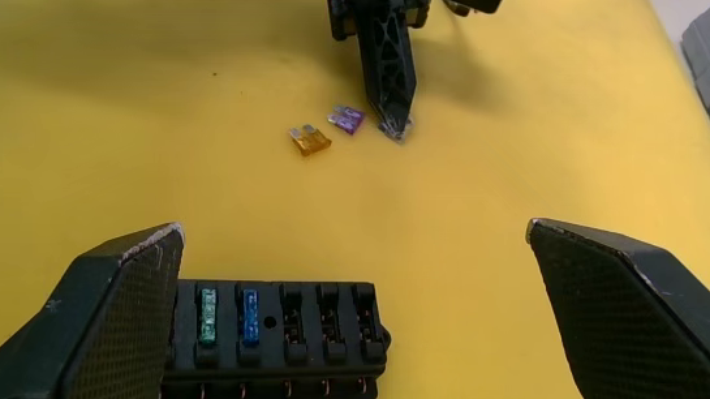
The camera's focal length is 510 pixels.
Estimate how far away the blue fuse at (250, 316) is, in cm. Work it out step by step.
True size: about 2.0 cm
Edges: (250, 290), (250, 346)
Size in the image = 346 - 290 = 56 px
Distance from the camera = focal length * true size / size in the image = 510 * 2.0 / 56 = 18.2 cm
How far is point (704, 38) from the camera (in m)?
0.521
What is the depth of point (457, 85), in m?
0.344
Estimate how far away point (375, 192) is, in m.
0.268
